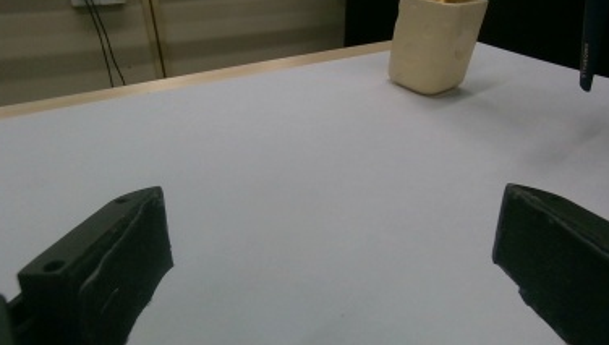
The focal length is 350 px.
**Question:** Depth ordering question: the surface at (55,70) in front of the cream brush cup at (438,39) relative to the camera? (Y/N)
**Answer:** N

**Question:** In this picture, how far from the camera is the surface at (327,4) (millimeters)?
**Answer:** 1779 millimetres

**Question:** camera to the surface at (451,287) distance pls
Answer in millimeters.
**Answer:** 212 millimetres

**Question:** So is the surface at (251,253) further from the camera than 400 millimetres, would you say? (Y/N)
**Answer:** N

**Question:** Distance from camera to the surface at (373,17): does it exceed 600 millimetres? (Y/N)
**Answer:** Y

**Question:** Between the surface at (327,4) and the cream brush cup at (438,39), what's the distance (millimeters)?
**Answer:** 1540 millimetres

